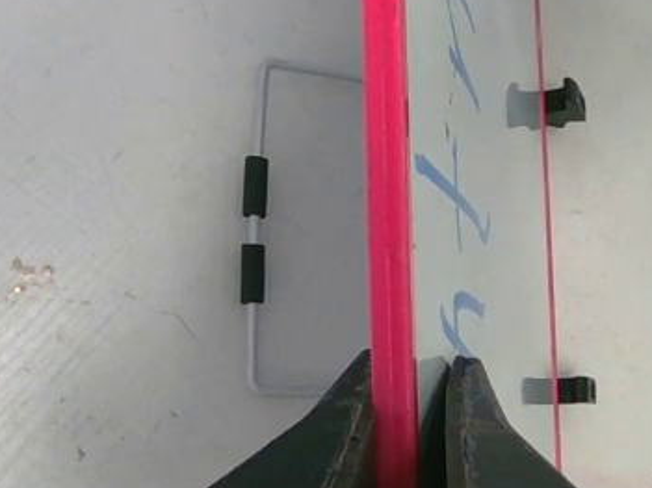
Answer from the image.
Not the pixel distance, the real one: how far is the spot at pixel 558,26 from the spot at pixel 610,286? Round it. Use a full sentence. From the spot at pixel 558,26 to the spot at pixel 610,286 it is 0.15 m.
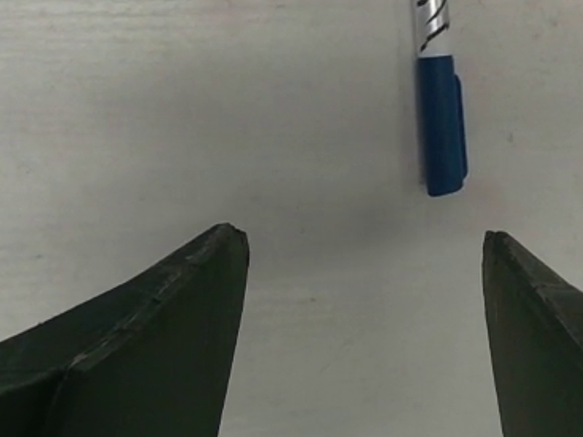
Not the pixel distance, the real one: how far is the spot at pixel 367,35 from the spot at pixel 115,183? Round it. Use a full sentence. From the spot at pixel 367,35 to the spot at pixel 115,183 it is 0.08 m.
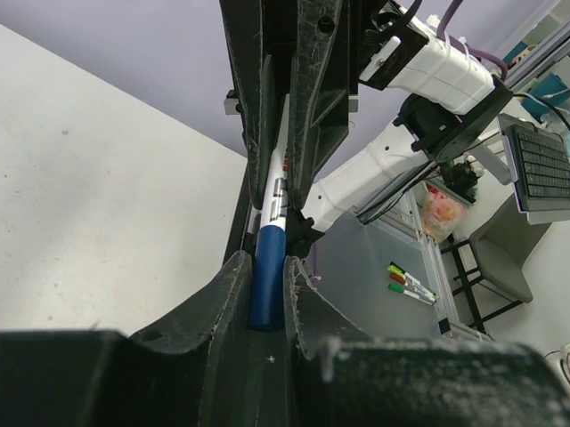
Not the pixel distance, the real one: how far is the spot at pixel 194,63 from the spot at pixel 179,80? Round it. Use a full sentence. From the spot at pixel 194,63 to the spot at pixel 179,80 it is 0.05 m.
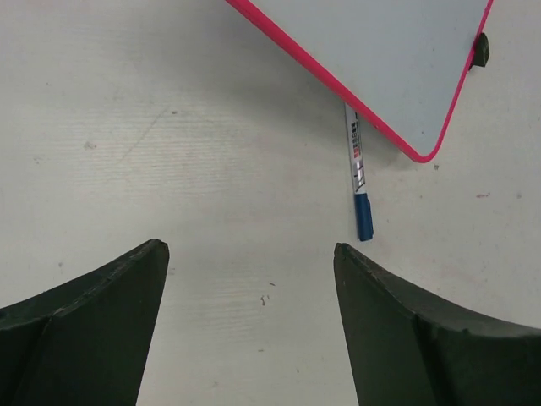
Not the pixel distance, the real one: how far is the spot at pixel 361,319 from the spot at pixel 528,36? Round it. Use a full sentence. From the spot at pixel 361,319 to the spot at pixel 528,36 it is 0.39 m.
